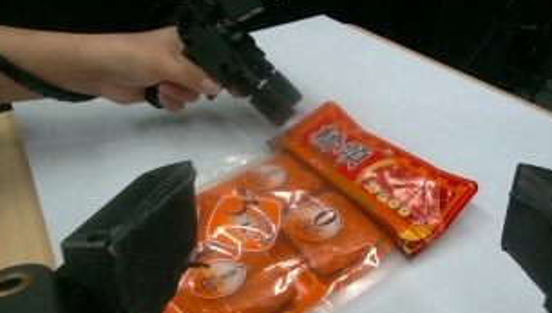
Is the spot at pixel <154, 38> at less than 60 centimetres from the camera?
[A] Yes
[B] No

[A] Yes

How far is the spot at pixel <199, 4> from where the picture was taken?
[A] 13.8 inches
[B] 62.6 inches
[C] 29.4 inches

[A] 13.8 inches

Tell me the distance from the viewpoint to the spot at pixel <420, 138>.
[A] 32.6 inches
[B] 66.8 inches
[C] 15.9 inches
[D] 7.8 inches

[C] 15.9 inches

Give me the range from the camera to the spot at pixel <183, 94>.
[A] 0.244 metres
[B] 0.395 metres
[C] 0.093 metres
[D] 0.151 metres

[B] 0.395 metres

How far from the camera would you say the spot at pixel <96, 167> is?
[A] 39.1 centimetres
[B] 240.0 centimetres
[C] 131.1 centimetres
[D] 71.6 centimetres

[A] 39.1 centimetres

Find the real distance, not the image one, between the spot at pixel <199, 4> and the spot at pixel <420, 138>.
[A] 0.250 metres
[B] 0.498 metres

[A] 0.250 metres

